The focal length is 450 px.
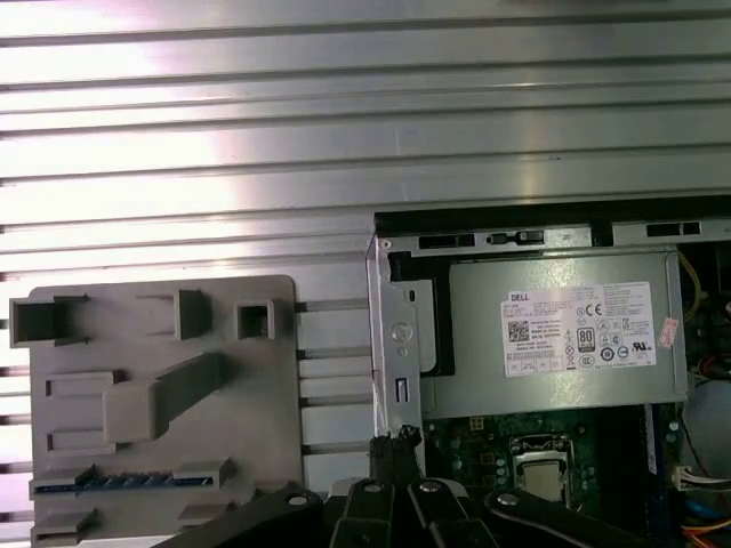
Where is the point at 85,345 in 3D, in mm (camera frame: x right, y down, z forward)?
(-228, 53, 367)

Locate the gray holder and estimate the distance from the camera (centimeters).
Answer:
(264, 378), 37.0 centimeters

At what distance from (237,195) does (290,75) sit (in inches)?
4.42

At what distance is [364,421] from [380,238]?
213mm

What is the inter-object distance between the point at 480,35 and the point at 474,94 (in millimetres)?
51

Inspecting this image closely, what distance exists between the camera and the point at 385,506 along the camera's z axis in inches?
3.98

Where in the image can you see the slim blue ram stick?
(97, 483)

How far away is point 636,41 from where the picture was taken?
0.390 metres

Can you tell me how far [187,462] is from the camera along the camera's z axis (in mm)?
363

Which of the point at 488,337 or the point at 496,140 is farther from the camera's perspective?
the point at 496,140

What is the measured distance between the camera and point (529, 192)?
0.385 m

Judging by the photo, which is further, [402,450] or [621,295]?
[621,295]

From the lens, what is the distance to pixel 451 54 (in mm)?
386

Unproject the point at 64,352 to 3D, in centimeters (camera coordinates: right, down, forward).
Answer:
(-24.5, 5.9, 36.6)

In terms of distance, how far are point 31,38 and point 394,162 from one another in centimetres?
32.8

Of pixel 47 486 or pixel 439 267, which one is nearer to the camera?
pixel 439 267

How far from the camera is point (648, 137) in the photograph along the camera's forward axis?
0.388 meters

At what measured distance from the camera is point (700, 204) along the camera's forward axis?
0.722 feet

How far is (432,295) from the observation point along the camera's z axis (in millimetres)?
213
